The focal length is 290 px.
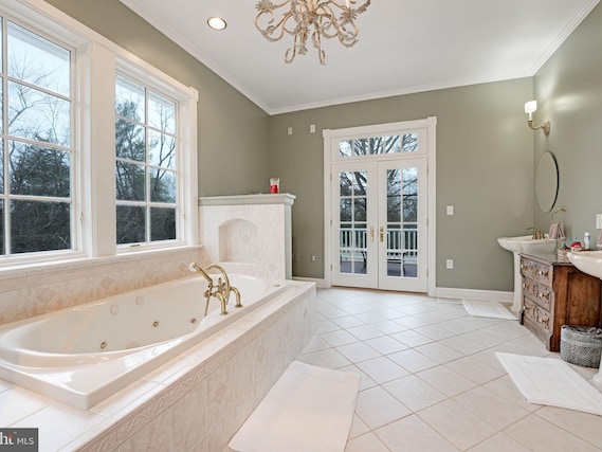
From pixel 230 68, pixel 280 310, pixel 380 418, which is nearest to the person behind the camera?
pixel 380 418

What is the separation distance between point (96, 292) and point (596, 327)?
12.1 ft

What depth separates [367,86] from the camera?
12.5 ft

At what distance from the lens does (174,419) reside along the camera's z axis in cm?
103

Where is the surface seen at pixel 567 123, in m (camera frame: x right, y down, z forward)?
(2.56, -0.98, 2.72)

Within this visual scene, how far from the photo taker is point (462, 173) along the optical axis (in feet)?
12.1

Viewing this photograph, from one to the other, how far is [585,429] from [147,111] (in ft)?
12.1

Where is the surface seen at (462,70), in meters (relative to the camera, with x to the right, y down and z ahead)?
(1.95, -1.87, 3.42)

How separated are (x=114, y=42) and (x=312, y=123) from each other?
9.02 feet

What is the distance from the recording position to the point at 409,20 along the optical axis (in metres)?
2.56

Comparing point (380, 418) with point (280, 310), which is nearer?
point (380, 418)

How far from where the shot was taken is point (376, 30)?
2.69 meters

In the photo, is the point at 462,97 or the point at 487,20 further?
the point at 462,97

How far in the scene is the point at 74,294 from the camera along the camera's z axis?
1893mm

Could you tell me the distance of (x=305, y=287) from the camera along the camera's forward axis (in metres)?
2.41

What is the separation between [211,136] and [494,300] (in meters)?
3.99

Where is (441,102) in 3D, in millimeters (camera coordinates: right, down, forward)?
(1861, -1637, 3761)

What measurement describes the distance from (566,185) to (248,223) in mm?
3206

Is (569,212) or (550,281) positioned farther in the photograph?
(569,212)

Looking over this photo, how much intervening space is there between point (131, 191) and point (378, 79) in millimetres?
3126

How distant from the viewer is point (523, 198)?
11.3 feet

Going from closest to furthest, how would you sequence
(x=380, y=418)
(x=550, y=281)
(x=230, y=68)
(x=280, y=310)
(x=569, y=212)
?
(x=380, y=418)
(x=280, y=310)
(x=550, y=281)
(x=569, y=212)
(x=230, y=68)

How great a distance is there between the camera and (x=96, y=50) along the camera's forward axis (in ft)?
6.73
